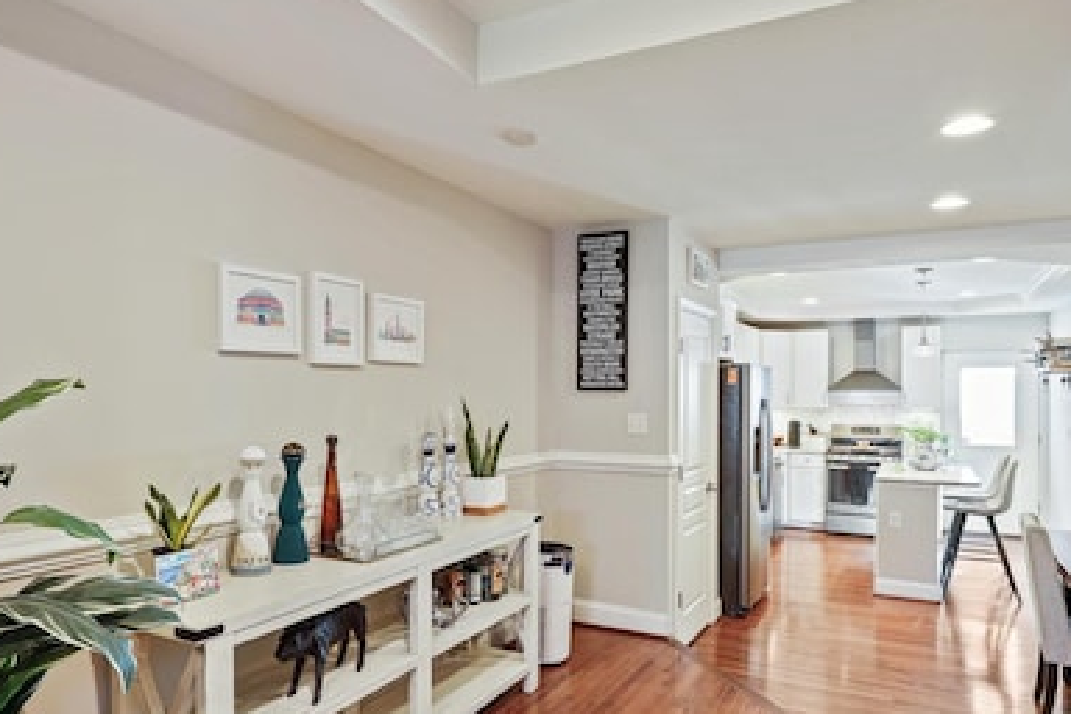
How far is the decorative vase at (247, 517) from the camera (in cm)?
218.8
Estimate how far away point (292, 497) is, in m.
2.307
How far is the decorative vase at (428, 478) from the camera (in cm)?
303.7
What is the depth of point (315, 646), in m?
2.162
